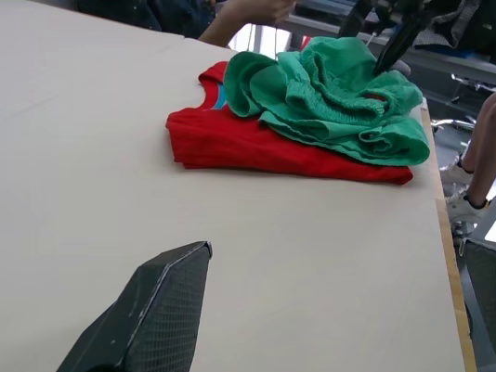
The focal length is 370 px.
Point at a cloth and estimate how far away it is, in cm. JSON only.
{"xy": [319, 96], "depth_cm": 38.6}
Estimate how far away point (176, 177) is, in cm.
28.9
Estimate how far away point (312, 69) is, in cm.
39.3
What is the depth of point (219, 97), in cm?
42.1
